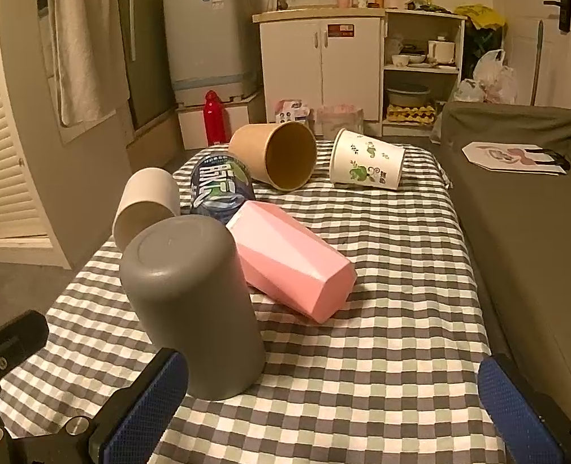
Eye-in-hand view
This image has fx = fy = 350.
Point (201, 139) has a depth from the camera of 2127 mm.
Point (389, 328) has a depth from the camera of 236 mm.
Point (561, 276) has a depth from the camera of 509 mm.
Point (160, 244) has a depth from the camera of 179 mm.
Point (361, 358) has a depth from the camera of 221 mm.
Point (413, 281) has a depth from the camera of 275 mm.
